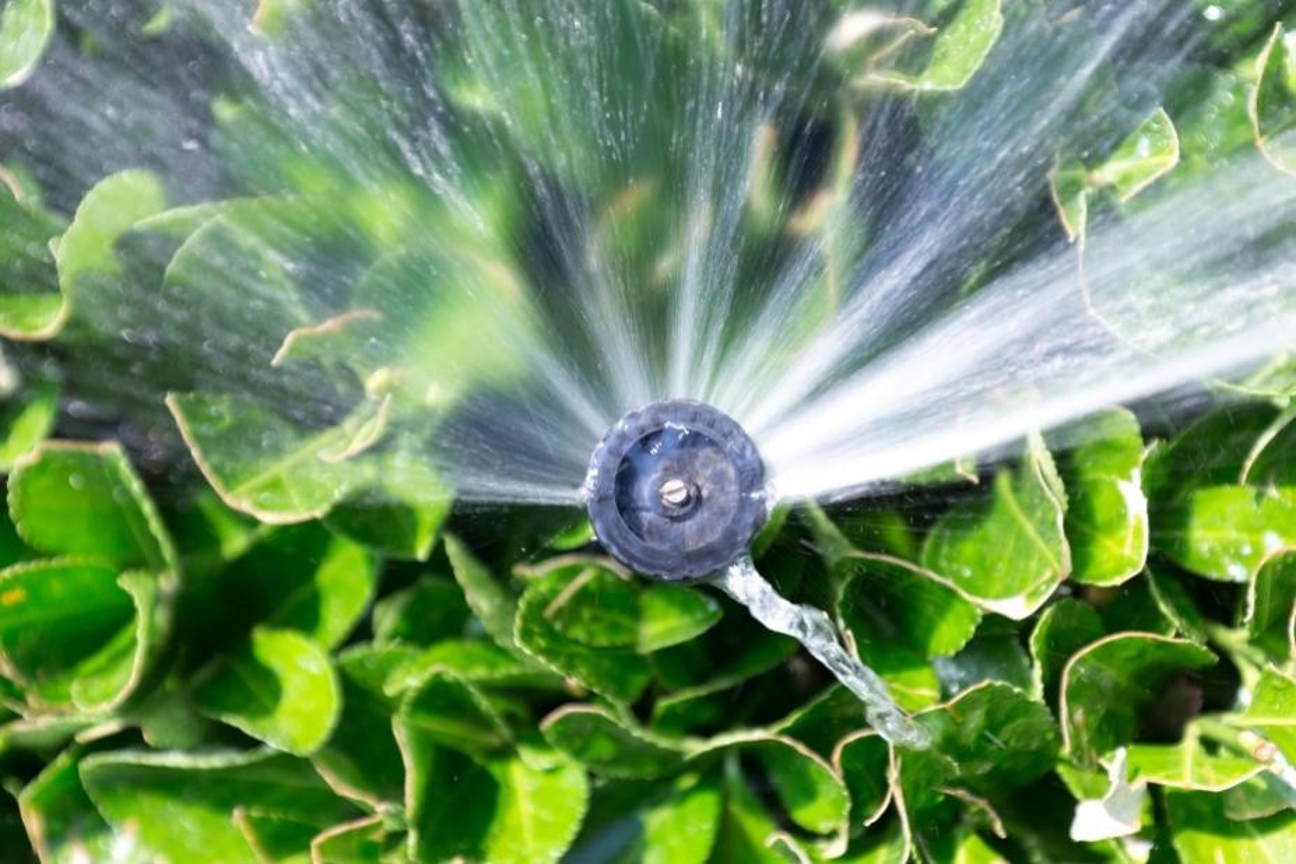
Question: Camera distance of point (266, 611)? I need it in mm. Number only.
Answer: 390

Question: Could you estimate how far the black sprinkler nozzle is from the camera? I need it in mm. Number only.
Answer: 368

Question: distance from camera to the green leaf at (204, 798)? I need it in mm. Number only.
Answer: 383

Question: how far the black sprinkler nozzle at (677, 491) from point (490, 91)
I need it in mm. Number only.
Answer: 81

Question: please estimate depth for point (782, 67)
I need it in mm. Number only.
Answer: 419

